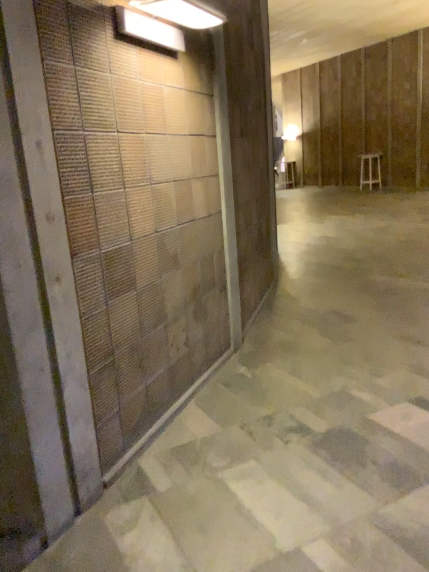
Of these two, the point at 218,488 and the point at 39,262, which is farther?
the point at 218,488

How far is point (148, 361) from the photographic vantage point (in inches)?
104

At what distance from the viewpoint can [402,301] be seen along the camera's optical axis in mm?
4772

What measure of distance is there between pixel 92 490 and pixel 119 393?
0.43 meters

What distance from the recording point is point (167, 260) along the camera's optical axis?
2824 millimetres

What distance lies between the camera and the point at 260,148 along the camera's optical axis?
194 inches

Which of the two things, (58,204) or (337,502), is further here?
(337,502)

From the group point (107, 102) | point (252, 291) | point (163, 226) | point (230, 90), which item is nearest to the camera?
point (107, 102)

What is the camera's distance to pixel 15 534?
1957 mm

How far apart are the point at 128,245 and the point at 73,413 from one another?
82 cm

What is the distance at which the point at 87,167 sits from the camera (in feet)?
7.06

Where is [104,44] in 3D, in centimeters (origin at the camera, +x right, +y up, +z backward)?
(-48, 106, -222)

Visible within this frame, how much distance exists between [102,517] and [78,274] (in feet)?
3.33

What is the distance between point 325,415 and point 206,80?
7.30 ft

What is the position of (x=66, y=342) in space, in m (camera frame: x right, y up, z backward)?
(-0.59, -0.23, -2.03)

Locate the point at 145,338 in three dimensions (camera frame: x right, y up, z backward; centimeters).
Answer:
(-35, -27, -262)

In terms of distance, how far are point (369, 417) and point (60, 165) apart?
2.04 metres

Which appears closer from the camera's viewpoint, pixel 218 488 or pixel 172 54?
pixel 218 488

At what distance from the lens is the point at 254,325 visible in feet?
14.6

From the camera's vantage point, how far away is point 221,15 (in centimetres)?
263

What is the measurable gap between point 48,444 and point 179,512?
2.03ft

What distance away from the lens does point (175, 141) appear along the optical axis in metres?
2.89

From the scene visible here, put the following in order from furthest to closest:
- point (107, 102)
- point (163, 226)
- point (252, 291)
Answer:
point (252, 291) > point (163, 226) > point (107, 102)
